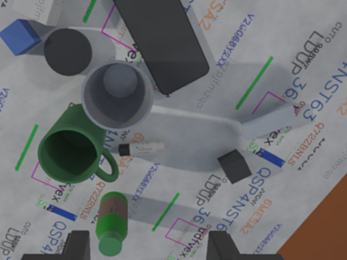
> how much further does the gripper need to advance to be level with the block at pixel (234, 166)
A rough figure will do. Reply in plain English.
The approach-axis offset between the TCP and the block at pixel (234, 166) is 26 centimeters.
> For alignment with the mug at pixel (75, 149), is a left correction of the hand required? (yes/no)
yes
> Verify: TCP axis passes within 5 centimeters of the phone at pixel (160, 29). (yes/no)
no
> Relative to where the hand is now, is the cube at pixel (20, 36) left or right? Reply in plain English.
With respect to the fingers, the cube at pixel (20, 36) is located on the left.
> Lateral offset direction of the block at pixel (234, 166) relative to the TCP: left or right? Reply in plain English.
Relative to my fingers, the block at pixel (234, 166) is on my right.
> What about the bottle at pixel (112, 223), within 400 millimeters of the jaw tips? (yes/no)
yes
